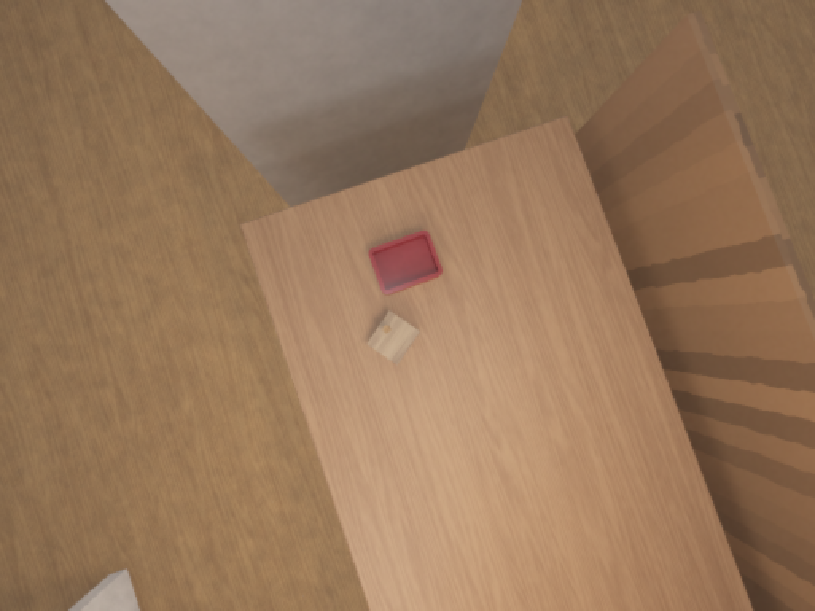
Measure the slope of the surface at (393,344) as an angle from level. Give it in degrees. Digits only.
0
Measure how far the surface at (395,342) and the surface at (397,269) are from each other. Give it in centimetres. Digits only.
12.5
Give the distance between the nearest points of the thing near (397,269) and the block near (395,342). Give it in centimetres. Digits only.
2.6
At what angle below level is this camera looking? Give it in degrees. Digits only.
87
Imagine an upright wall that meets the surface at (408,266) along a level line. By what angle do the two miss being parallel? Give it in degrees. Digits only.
90
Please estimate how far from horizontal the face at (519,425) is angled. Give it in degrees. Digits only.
0
